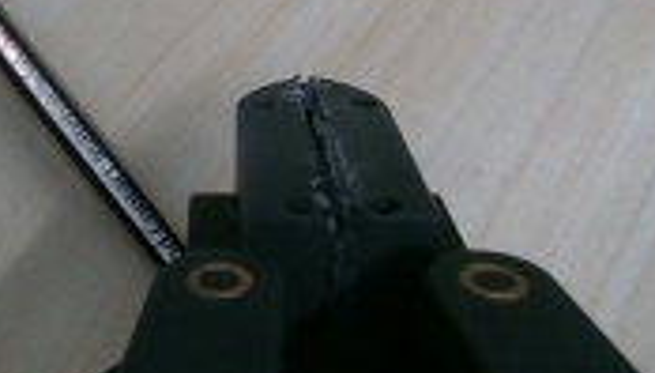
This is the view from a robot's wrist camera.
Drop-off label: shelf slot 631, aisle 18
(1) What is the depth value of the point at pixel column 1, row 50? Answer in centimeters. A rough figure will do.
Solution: 11
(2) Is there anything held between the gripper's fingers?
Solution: No object can be clearly seen between the fingers, which look closed together.
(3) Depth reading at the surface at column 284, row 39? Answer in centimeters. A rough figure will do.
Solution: 14
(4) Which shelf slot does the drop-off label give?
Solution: Slot 631
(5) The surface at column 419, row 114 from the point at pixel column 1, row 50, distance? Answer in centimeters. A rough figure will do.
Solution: 7
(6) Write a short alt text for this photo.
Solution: A dark gripper above a pale wood-grain surface, with a thin black rod with lettering lying to the left.
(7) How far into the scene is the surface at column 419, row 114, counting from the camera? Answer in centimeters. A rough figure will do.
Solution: 14
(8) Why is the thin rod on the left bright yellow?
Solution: It isn't yellow; the rod on the left is black with pale lettering on it.
